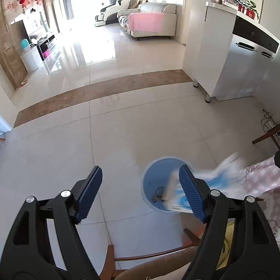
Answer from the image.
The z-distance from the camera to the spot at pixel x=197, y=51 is 94.7 cm.
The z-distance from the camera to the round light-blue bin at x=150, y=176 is 61.4 cm.
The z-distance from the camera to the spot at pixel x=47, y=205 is 6.1 cm.
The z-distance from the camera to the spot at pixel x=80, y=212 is 6.5 cm.
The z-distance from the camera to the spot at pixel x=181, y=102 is 107.7 cm.
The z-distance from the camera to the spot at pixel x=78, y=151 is 85.5 cm.
